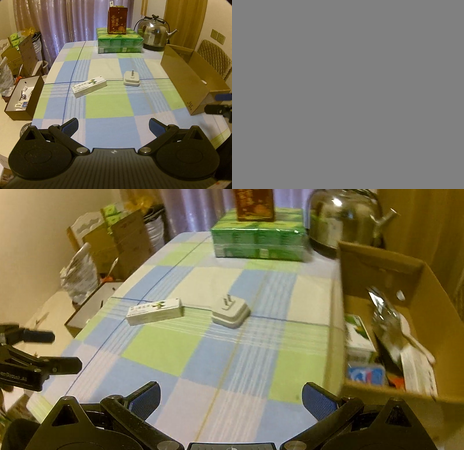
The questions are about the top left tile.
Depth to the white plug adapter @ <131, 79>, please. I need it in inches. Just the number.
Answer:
16.2
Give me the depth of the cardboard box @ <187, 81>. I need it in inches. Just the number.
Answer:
13.6
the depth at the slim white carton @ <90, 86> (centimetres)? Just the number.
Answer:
37.4
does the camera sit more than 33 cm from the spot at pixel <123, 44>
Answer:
Yes.
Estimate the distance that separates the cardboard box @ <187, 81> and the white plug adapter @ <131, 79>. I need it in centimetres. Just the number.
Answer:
22.1
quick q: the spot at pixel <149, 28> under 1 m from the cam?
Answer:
Yes.
